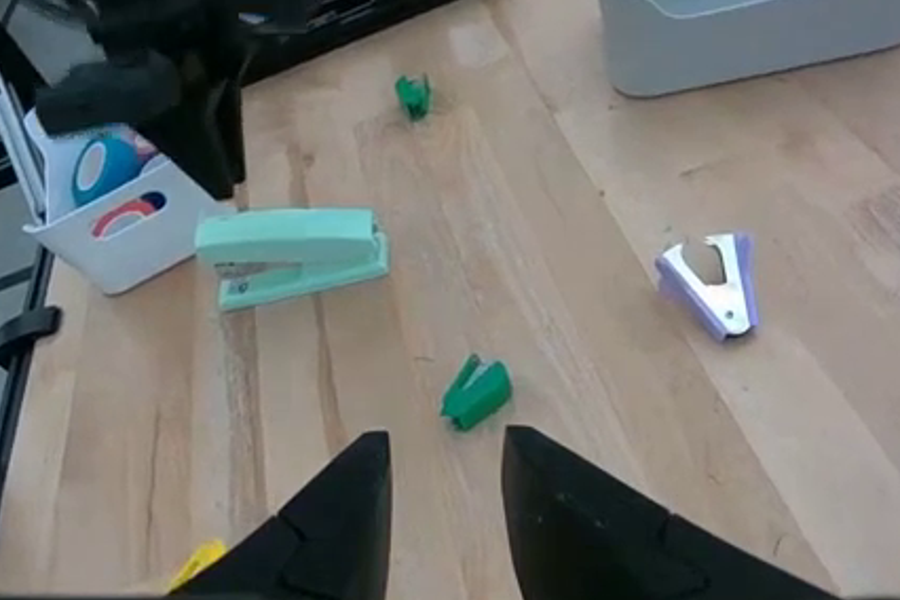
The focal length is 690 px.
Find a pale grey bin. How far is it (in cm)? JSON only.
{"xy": [765, 15], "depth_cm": 40.1}
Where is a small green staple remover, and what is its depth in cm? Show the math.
Position in the image: (478, 389)
Edge pixels: (447, 419), (503, 364)
Size in the image = √((503 − 447)² + (419 − 364)²) = 78 px
True size ≈ 4.0 cm
Depth = focal length × true size / size in the image = 690 × 4.0 / 78 = 35.4 cm
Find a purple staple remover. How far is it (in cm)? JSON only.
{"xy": [710, 294], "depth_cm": 33.9}
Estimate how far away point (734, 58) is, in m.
0.425
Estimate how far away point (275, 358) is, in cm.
43.0
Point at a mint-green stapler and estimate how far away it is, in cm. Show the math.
Position in the image: (294, 254)
Edge pixels: (283, 208), (302, 295)
Size in the image = √((302 − 283)² + (295 − 208)²) = 89 px
True size ≈ 5.8 cm
Depth = focal length × true size / size in the image = 690 × 5.8 / 89 = 45.0 cm
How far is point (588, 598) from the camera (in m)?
0.072
